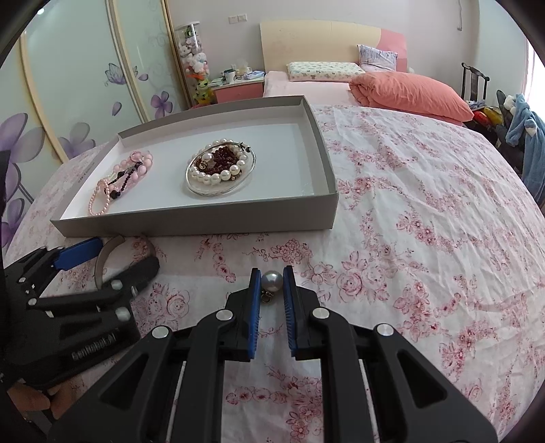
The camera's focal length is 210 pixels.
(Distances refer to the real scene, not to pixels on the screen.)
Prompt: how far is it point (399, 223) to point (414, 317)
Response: 75 mm.

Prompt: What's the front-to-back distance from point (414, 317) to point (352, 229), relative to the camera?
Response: 48 mm.

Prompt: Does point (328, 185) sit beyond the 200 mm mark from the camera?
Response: No.

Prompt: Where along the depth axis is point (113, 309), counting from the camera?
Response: 76 mm.

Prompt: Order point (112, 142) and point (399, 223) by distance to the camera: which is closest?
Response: Point (399, 223).

